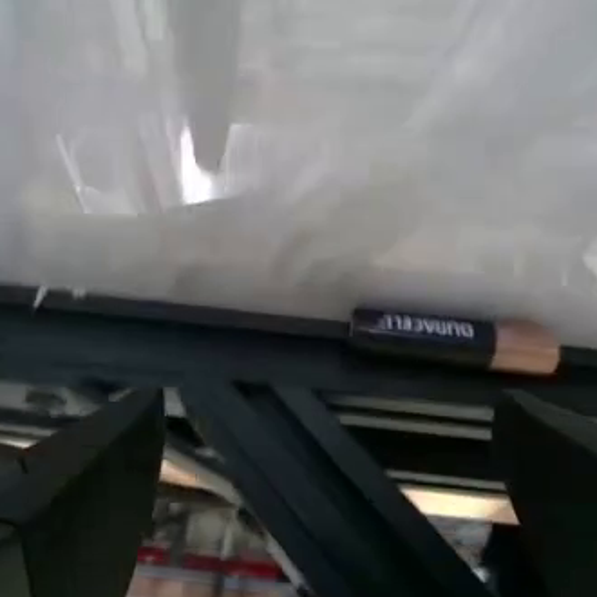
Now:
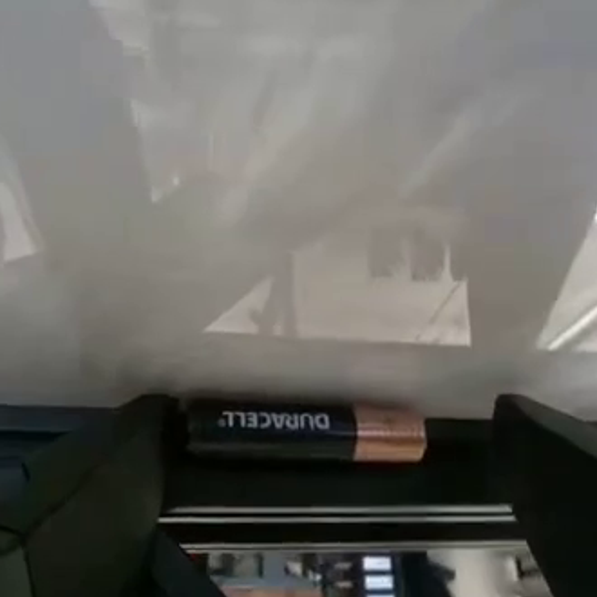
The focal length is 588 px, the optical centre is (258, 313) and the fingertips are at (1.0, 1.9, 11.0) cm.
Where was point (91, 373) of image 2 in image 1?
[280, 284]
